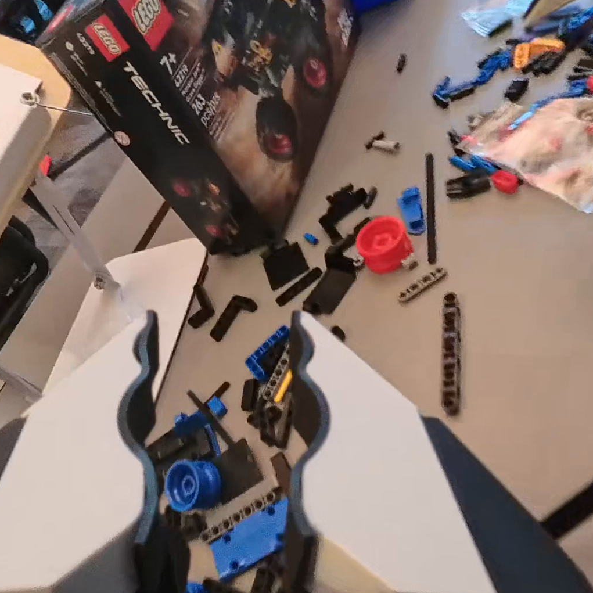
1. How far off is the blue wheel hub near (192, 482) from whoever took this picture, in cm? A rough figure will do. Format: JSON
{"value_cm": 27}
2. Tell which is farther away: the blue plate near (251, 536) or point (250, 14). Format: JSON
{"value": "point (250, 14)"}
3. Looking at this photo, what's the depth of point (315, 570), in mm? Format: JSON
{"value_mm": 66}
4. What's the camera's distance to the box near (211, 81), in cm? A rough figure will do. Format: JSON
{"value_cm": 33}
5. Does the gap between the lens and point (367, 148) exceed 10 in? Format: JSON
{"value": true}
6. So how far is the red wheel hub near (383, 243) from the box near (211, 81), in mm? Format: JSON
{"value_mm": 154}
